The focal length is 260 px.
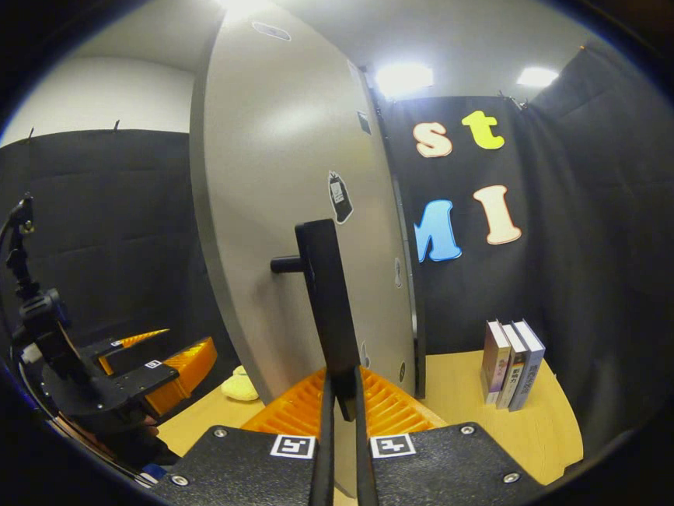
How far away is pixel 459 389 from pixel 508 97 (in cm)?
149.4

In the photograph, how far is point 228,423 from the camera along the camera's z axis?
499mm

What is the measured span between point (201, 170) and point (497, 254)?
1039mm

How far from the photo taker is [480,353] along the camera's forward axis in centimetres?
66.9

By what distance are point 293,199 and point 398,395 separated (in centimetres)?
14.2

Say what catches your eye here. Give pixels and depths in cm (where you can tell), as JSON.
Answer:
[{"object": "door", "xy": [288, 228], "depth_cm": 14.9}, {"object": "wooden table", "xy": [543, 430]}]

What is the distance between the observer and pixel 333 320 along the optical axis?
11.9 centimetres

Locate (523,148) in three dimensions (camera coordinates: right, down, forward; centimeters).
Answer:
(85.6, -55.6, 80.4)

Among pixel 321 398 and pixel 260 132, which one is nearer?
pixel 321 398

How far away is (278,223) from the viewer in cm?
14.2

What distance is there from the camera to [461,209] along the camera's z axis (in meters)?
0.93

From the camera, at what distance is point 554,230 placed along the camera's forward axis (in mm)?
691

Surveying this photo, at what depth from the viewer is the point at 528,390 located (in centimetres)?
35.5

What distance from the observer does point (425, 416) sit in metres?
0.07

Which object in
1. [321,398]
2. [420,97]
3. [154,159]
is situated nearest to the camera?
[321,398]

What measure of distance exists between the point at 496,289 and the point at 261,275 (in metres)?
1.00

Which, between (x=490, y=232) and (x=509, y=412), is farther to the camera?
(x=490, y=232)

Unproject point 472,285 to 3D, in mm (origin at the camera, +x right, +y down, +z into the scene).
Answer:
(541, 145, 881)
